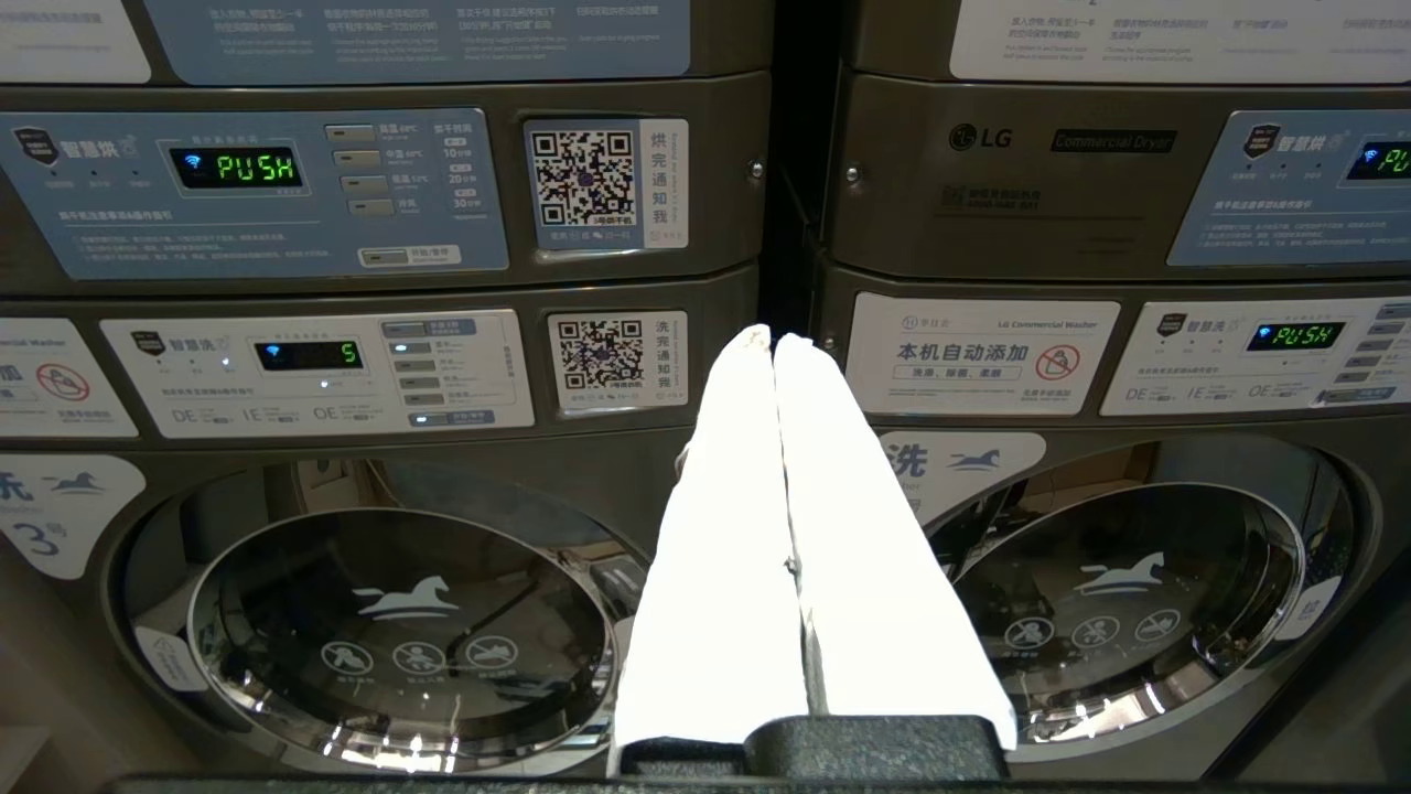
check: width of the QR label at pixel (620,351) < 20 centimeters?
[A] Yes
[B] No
[A] Yes

